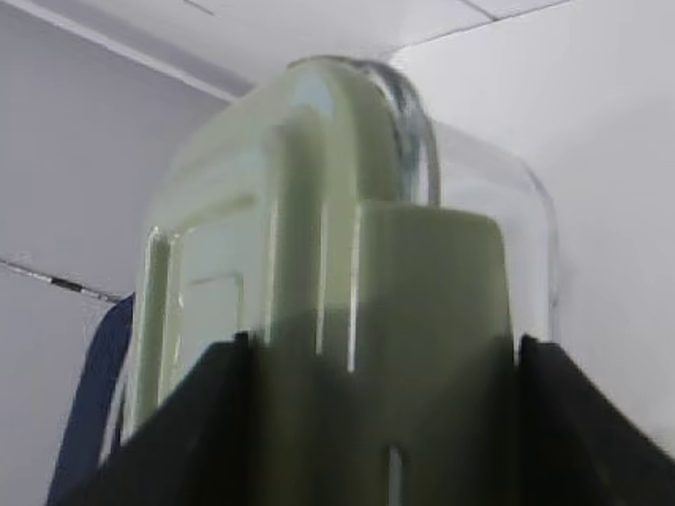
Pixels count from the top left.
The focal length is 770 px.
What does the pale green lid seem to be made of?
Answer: It seems to be made of plastic.
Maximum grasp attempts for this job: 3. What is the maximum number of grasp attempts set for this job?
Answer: 3 attempts
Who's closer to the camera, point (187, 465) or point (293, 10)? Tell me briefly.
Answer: Point (187, 465) is nearer the lens.
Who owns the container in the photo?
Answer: Can't tell from the photo
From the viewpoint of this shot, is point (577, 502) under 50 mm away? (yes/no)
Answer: no
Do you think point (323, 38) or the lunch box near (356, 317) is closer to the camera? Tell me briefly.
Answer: The lunch box near (356, 317) sits closer.
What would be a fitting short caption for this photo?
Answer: Close-up of a pale green-lidded clear container
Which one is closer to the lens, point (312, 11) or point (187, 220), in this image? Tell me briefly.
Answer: Point (187, 220), it seems.
